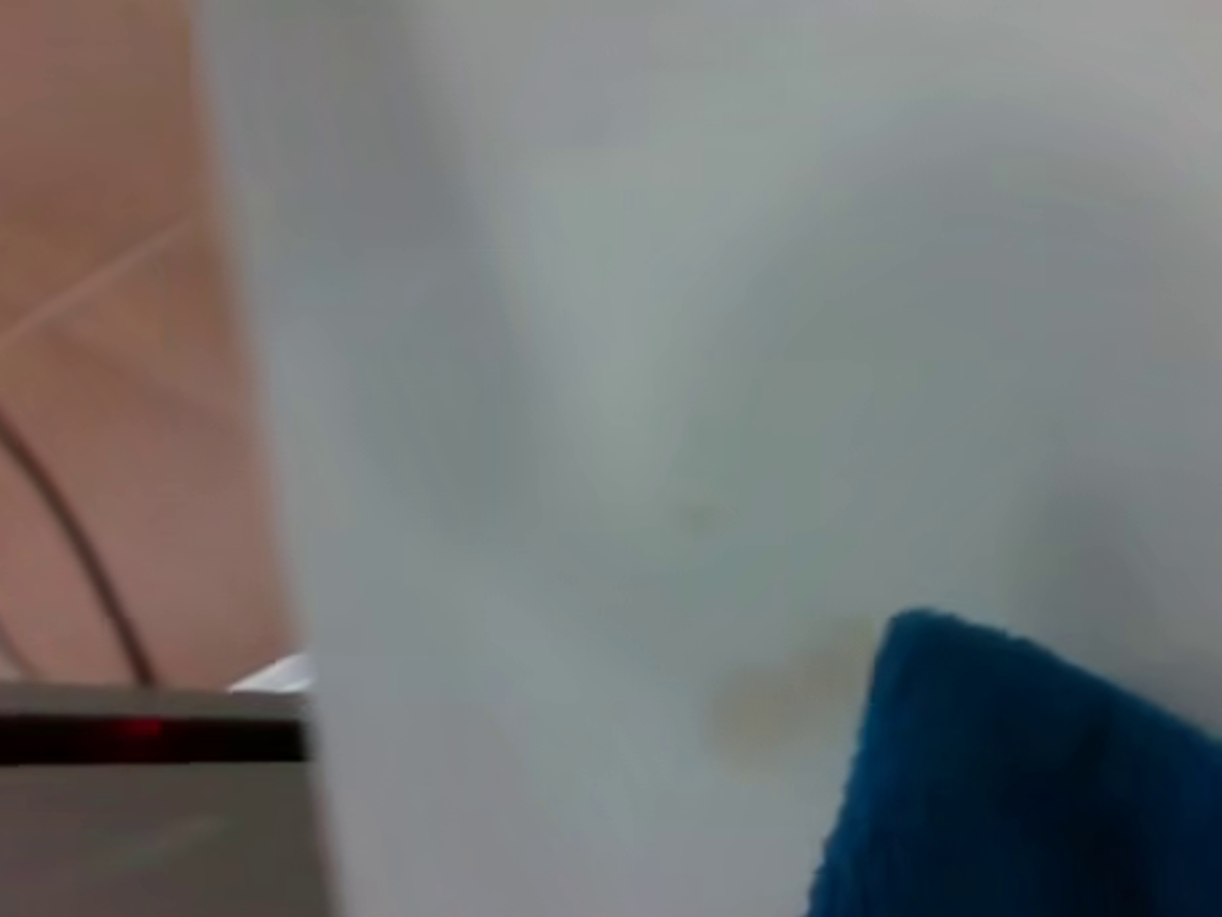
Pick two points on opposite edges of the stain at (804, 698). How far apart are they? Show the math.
Physical span ≈ 1.1 cm
Edges: (785, 661), (819, 728)
Span in the image = √((819 − 785)² + (728 − 661)²) = 75 px
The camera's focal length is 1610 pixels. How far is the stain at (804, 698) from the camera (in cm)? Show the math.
Distance from the camera = focal length × physical span ÷ span in the image = 1610 × 1.1 ÷ 75 = 23.6 cm
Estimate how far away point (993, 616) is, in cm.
22.0
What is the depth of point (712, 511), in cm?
24.1
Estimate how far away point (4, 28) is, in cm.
162.3
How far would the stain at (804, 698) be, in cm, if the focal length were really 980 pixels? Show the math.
Distance from the camera = focal length × physical span ÷ span in the image = 980 × 1.1 ÷ 75 = 14.4 cm
